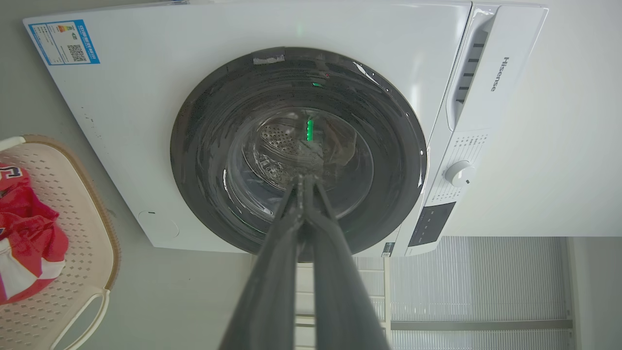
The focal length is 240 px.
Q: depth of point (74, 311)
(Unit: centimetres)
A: I'd say 37.0 cm.
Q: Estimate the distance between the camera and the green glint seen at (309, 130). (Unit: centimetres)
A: Roughly 46.4 cm.
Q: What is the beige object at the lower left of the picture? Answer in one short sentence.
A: It is a plastic laundry basket with small holes in its sides.
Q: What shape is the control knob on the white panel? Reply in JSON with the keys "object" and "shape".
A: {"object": "control knob", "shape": "round"}
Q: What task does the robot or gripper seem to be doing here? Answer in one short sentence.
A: It seems to be doing the laundry, reaching toward a washing machine with clothes waiting nearby.
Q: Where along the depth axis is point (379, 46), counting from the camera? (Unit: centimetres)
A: Its depth is about 35.2 cm.
